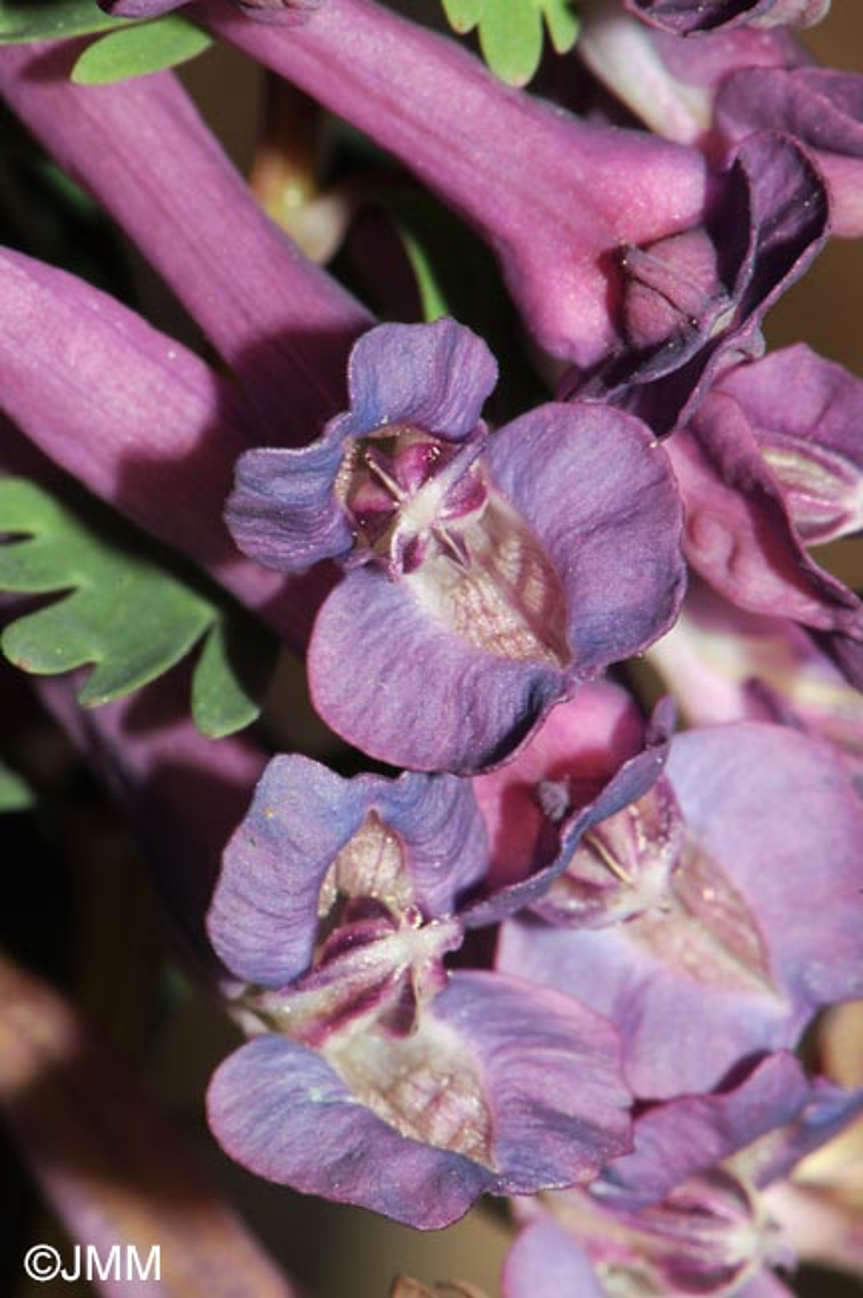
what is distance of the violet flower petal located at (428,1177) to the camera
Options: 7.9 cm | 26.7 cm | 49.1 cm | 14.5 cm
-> 7.9 cm
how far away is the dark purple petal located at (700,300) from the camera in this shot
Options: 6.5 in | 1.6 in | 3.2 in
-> 3.2 in
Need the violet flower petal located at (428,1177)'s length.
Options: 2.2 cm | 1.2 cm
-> 1.2 cm
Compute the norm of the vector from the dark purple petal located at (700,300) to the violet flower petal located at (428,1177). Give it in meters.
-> 0.026 m
